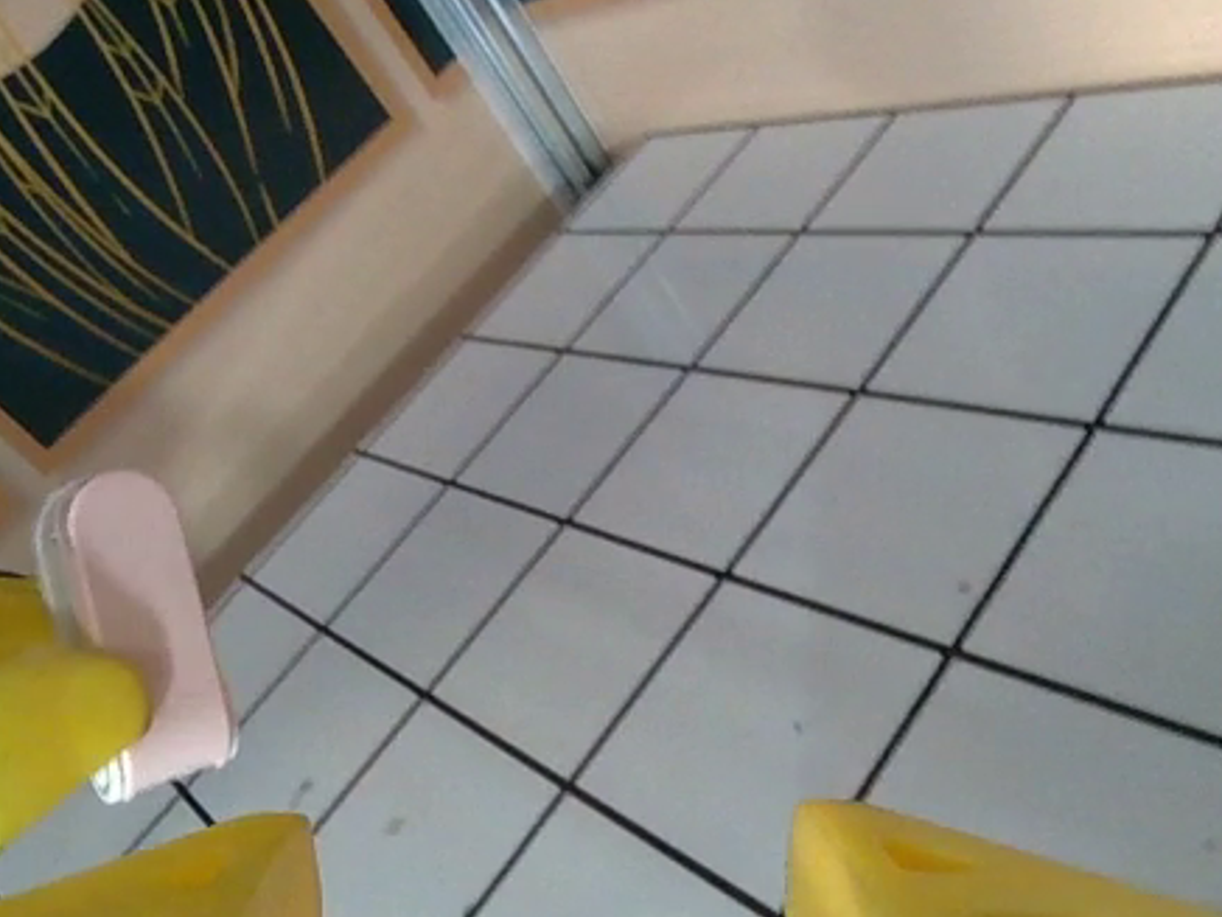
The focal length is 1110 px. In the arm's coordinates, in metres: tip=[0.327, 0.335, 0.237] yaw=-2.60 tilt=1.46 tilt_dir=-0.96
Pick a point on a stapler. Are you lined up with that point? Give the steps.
Stapler: pixel (149, 615)
Spot straight below the gripper: below the image
Error right in the image ≈ -0.102 m
Error up in the image ≈ 0.108 m
Image right, in the arm's axes = (cos(yaw), sin(yaw)) = (cos(-2.60), sin(-2.60)) = (-0.857, -0.516)
Image up, in the arm's axes = (-sin(yaw), cos(yaw)) = (0.516, -0.857)
Move = error right · image right + error up · image up = -0.102 · (-0.857, -0.516) + 0.108 · (0.516, -0.857) = (0.143, -0.040) m
Target = tip + move = (0.327, 0.335) + (0.143, -0.040) = (0.470, 0.295) m
Distance to move = √(0.143² + (-0.040)²) = 0.148 m
Lined up (within 0.02 m)? 0.148 ≥ 0.02, so no
